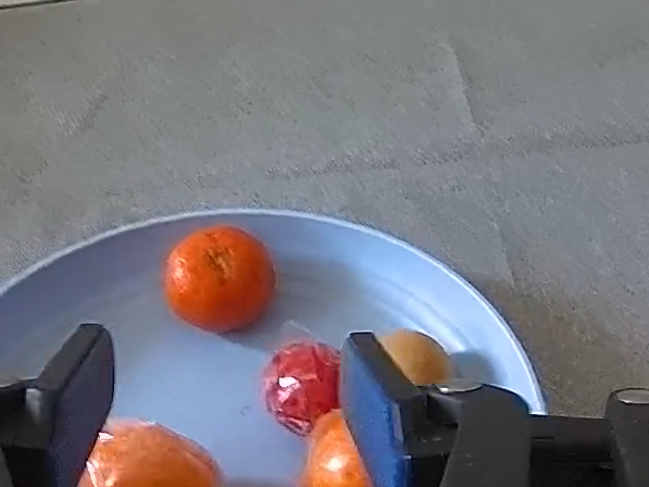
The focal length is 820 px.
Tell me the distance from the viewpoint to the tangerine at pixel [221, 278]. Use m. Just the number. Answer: 0.277
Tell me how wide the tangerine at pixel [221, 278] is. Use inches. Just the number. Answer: 1.5
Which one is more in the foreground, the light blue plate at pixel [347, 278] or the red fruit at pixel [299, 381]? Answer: red fruit
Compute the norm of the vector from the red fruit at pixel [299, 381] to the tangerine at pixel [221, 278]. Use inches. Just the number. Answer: 2.0
